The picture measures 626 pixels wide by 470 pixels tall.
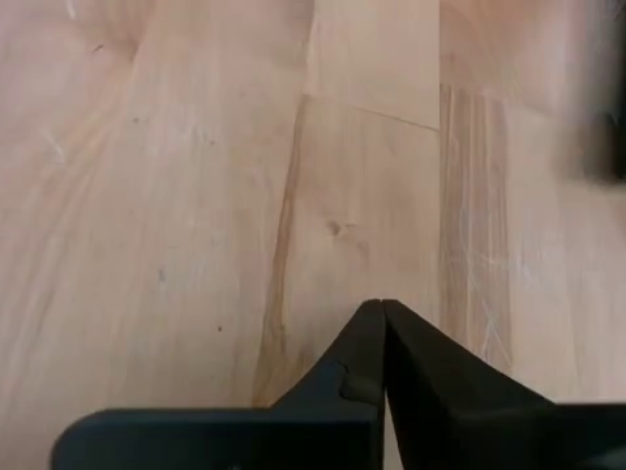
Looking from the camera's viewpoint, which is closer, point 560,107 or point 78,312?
point 78,312

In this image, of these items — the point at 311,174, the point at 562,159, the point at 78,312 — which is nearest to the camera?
the point at 78,312

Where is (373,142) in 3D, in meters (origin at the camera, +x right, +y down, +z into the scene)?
(0.016, -0.025, 0.112)

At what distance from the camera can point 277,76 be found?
11.2 centimetres

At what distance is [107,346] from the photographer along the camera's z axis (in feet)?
0.277

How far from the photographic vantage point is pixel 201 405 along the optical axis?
8.4 cm

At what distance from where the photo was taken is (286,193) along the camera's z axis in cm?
10.3

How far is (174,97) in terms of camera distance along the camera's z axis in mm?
103

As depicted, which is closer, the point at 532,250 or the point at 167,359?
the point at 167,359

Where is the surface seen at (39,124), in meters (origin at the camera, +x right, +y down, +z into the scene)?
(-0.058, -0.024, 0.094)

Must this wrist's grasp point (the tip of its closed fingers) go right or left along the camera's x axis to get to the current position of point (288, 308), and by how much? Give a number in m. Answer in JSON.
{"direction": "left", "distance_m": 0.022}

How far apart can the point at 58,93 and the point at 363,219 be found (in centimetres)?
7.5

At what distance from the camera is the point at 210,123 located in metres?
0.104

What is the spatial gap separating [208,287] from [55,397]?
0.110 feet

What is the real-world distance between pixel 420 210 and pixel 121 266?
72 millimetres

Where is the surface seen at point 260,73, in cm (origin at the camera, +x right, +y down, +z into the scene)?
(-1.4, -4.2, 11.1)

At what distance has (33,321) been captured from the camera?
0.272 feet

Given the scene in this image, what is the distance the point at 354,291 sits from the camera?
0.326 ft

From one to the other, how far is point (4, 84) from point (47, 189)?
26 mm

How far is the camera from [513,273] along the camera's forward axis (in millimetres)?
110

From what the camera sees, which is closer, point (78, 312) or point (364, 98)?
point (78, 312)

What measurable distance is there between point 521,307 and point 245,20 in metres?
0.107

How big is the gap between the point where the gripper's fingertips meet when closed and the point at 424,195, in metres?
0.034

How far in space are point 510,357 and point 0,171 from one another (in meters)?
0.122

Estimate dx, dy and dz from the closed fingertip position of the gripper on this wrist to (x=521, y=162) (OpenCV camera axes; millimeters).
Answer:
(46, -42, 15)

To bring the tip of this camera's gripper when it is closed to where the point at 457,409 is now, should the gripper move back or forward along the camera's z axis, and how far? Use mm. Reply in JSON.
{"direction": "back", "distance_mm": 53}

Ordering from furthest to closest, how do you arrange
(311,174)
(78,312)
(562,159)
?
1. (562,159)
2. (311,174)
3. (78,312)
